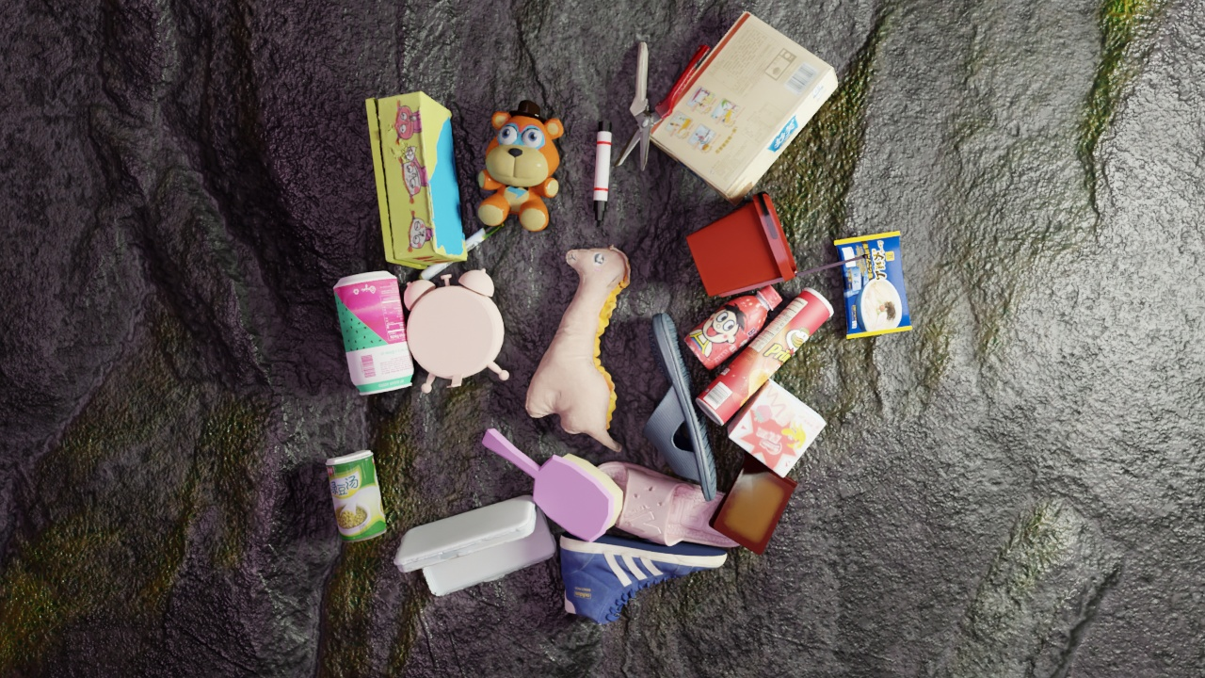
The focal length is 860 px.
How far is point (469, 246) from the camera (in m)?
1.234
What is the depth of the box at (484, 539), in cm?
122.3
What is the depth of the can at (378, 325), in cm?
122.7
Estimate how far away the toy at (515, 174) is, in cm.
119.1
